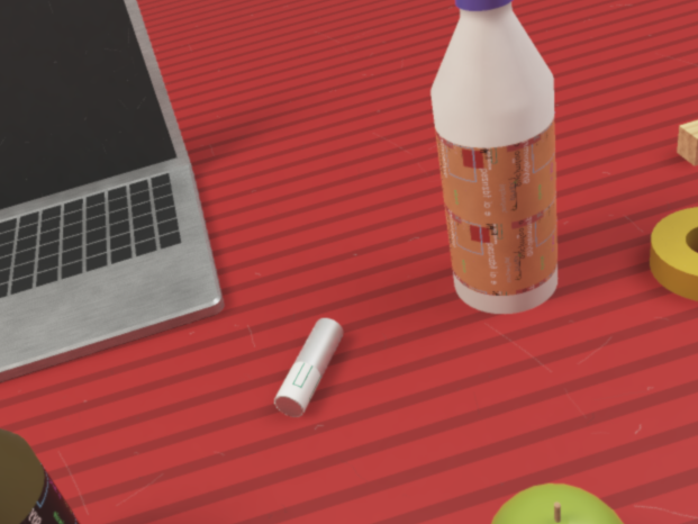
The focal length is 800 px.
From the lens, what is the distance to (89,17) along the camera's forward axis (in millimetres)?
628

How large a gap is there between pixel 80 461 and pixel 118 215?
0.793ft

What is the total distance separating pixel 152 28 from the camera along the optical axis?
101.8cm

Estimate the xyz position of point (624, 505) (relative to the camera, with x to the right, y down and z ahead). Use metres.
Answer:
(0.130, 0.115, 0.380)

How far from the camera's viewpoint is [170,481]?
437 millimetres

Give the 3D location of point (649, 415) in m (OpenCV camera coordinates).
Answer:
(0.156, 0.080, 0.418)

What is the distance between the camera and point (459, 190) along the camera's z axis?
452 mm

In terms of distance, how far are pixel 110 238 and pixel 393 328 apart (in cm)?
25.1

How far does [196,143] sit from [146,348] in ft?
0.905

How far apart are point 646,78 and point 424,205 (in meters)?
0.248

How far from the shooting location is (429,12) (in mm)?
894

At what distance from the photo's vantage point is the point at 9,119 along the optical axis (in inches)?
25.37

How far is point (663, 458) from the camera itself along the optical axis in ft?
1.300

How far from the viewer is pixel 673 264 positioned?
0.475 meters
